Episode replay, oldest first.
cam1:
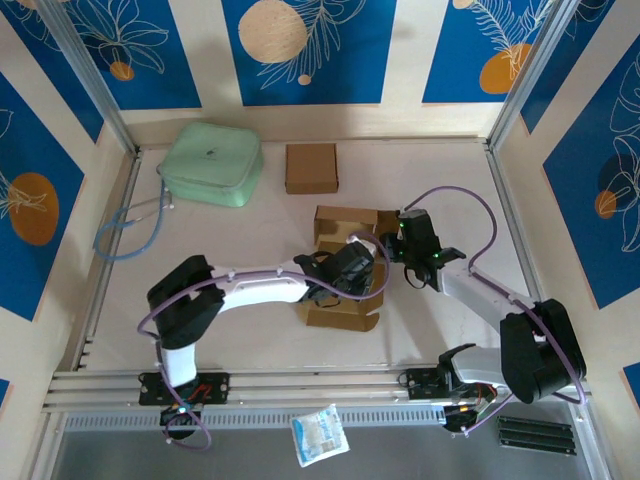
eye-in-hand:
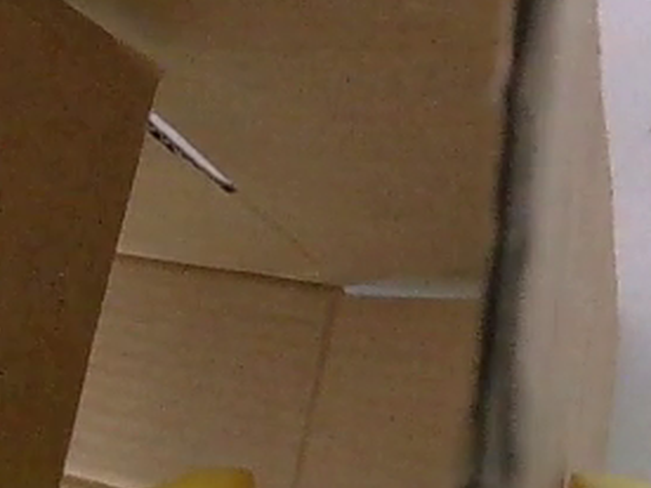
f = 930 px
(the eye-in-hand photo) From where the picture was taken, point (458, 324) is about 18.0 cm away.
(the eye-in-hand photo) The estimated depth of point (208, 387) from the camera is 19.4 cm.
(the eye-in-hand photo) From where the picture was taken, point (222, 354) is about 19.4 cm away.
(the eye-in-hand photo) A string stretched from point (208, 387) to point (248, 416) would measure 1.1 cm.
